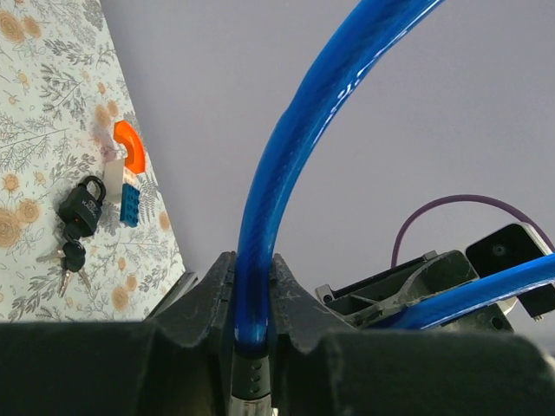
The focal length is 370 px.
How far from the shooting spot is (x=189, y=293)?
9.6 centimetres

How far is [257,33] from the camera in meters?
0.683

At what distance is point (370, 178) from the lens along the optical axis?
721mm

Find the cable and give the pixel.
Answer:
[294,147]

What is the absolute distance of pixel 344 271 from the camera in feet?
2.562

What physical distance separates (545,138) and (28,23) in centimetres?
82.4

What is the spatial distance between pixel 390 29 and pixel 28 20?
23.21 inches

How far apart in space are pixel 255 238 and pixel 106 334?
0.084m

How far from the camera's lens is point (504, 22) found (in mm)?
615

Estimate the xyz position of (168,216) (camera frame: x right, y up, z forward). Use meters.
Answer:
(-0.239, -0.018, 0.804)

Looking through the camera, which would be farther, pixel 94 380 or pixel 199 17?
pixel 199 17

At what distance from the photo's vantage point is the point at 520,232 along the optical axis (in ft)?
0.826

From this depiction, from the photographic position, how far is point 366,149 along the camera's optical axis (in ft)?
2.321

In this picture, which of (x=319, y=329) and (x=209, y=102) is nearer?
(x=319, y=329)

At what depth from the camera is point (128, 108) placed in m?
0.704

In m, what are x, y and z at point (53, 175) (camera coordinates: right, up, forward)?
(-0.303, 0.044, 0.484)

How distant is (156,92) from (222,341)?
0.743m

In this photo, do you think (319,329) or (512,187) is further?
(512,187)
